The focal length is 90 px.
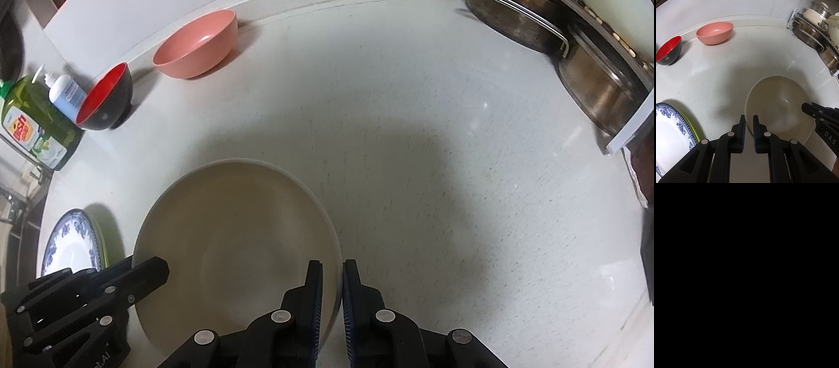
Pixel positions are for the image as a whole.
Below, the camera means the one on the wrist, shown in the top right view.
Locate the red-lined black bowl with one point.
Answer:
(668,52)

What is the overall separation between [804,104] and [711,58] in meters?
0.245

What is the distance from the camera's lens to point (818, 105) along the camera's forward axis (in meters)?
0.111

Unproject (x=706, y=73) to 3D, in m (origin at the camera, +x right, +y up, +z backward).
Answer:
(-0.100, 0.045, -0.190)

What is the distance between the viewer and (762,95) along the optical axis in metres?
0.148

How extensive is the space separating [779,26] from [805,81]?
0.373 m

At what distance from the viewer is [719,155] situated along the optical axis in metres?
0.048

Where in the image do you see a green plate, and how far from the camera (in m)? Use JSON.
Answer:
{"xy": [694, 133], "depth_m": 0.115}

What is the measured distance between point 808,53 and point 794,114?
1.030ft

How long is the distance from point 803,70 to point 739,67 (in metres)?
0.200

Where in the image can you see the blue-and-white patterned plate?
(667, 135)

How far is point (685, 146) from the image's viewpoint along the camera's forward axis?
10.2cm

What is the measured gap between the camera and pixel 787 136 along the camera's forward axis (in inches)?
5.14

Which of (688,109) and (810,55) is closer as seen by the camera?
(688,109)

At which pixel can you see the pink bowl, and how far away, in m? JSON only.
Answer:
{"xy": [715, 33], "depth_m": 0.247}

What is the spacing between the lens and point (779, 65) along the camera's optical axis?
0.224 meters

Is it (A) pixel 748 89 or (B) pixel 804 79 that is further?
(B) pixel 804 79

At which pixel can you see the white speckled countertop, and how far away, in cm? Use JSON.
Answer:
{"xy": [722, 79], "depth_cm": 18.7}

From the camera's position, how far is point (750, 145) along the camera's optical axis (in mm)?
135

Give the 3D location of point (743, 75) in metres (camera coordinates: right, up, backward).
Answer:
(-0.009, 0.037, -0.196)

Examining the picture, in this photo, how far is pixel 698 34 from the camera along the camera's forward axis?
202 millimetres

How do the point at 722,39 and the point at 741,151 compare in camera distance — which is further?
the point at 722,39
